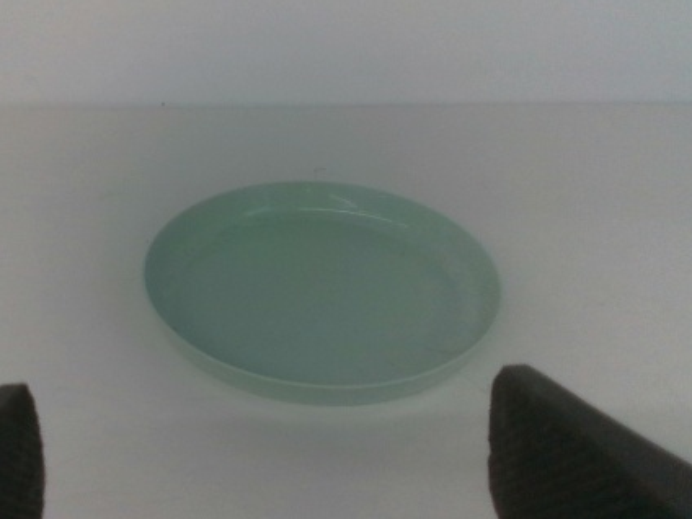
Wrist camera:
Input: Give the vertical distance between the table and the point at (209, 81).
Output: 0.025 meters
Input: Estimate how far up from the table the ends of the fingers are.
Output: 0.146 meters
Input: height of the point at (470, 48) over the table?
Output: 0.051 meters
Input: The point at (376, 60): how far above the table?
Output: 0.041 meters
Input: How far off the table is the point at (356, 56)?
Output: 0.045 meters
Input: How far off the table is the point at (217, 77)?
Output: 0.028 meters
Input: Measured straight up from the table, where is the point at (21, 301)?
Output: 0.000 meters
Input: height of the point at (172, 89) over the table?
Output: 0.018 meters
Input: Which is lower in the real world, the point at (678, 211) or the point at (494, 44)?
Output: the point at (678, 211)
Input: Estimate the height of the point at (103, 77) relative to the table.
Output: 0.029 meters
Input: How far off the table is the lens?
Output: 0.235 meters
